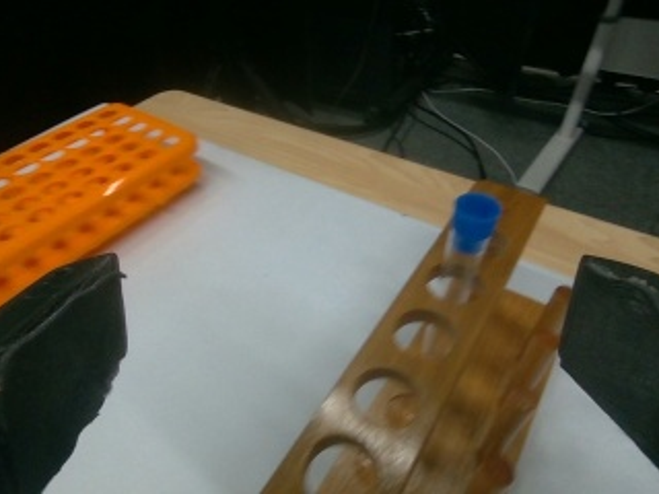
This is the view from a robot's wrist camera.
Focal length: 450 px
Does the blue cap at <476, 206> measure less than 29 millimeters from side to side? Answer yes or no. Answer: Yes.
